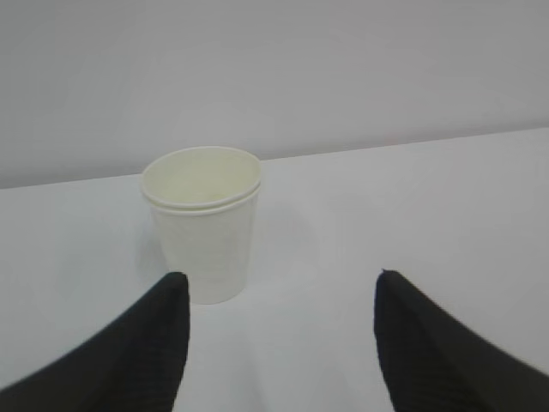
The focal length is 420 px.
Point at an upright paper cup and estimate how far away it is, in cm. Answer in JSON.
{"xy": [202, 226], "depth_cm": 24.3}
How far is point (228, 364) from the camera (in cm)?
25.2
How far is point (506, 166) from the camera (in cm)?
47.3
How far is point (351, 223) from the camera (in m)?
0.374
